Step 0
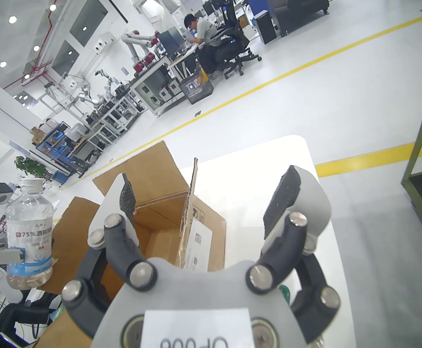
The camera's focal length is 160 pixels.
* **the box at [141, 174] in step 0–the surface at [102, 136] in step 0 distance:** 5138mm
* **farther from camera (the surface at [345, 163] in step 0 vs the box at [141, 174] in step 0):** the surface at [345, 163] in step 0
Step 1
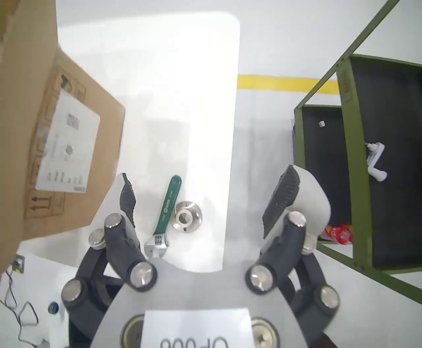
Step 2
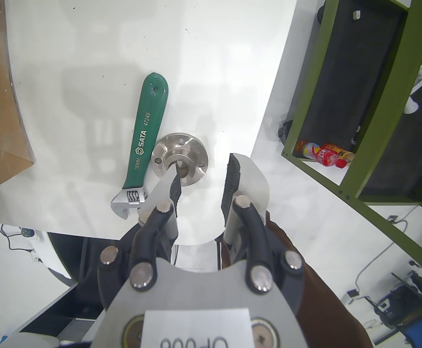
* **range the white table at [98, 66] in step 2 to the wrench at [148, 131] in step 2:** 64mm
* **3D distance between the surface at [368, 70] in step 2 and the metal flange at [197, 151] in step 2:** 899mm
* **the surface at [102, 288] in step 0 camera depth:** 67mm
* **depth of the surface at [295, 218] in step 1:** 74mm
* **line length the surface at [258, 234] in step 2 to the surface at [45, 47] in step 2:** 204mm
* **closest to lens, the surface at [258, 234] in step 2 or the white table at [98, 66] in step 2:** the surface at [258, 234] in step 2
